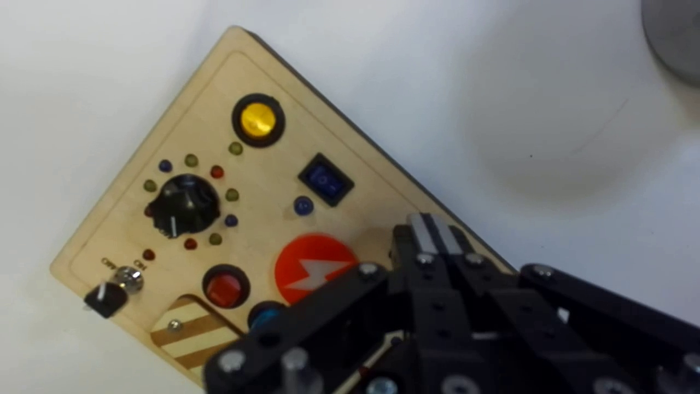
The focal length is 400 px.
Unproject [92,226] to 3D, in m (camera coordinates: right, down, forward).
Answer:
(-0.119, 0.013, 0.185)

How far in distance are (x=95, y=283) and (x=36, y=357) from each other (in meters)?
0.097

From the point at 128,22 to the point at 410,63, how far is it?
0.134 meters

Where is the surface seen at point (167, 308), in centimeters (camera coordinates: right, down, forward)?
(-8.6, 5.2, 18.8)

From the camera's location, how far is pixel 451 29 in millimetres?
182

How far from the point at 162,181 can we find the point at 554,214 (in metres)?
0.185

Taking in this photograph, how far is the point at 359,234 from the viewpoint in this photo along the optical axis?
7.02 inches

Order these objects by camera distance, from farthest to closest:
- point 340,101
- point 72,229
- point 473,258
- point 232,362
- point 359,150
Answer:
point 72,229
point 340,101
point 359,150
point 473,258
point 232,362

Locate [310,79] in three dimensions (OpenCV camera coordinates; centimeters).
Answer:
(-1.9, -5.6, 19.1)

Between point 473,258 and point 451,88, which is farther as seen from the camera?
point 451,88

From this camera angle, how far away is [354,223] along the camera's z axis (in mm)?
177

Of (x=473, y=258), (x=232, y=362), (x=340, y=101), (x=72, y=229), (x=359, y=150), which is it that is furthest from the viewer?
(x=72, y=229)

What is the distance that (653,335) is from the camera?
0.316 ft

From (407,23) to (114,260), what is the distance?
0.174 metres

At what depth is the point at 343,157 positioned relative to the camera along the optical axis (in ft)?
0.561

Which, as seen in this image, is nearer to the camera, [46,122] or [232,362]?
[232,362]

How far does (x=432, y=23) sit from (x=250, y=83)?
0.086 metres

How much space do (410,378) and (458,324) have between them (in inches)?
0.68

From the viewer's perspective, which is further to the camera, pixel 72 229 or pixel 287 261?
pixel 72 229

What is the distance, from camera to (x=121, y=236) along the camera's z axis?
0.185 meters

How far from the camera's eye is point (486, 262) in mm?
128

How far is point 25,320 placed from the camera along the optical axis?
0.233m

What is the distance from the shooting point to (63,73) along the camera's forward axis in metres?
0.197
